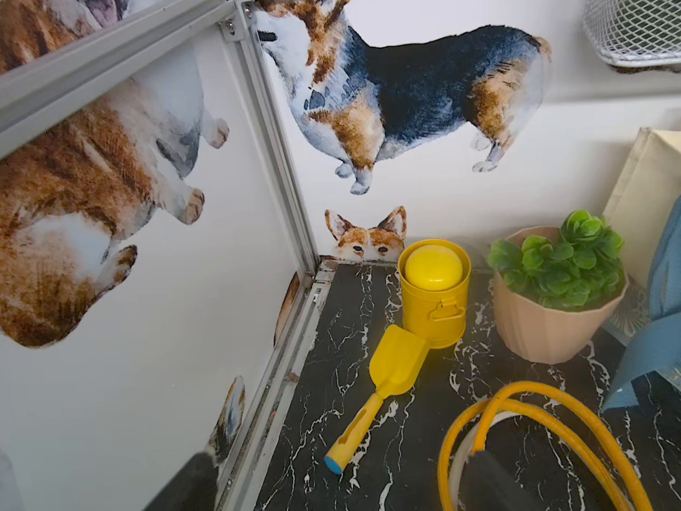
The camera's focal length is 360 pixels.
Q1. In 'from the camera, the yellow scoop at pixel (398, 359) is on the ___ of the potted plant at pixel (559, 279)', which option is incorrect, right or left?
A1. right

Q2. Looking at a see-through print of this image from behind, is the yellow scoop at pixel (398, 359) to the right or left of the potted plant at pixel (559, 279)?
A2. right

